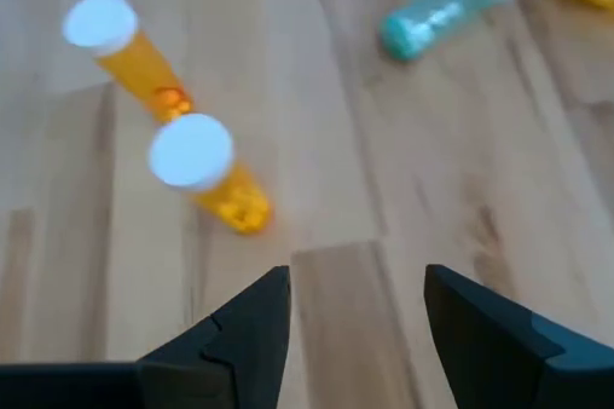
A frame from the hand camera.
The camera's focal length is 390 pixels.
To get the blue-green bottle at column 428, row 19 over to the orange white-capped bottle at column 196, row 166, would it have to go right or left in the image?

left

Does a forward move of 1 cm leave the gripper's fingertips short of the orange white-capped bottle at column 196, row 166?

yes

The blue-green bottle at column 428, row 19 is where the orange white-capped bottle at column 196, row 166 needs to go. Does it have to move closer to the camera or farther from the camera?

farther

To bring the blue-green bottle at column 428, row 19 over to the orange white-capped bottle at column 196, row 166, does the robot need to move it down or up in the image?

down

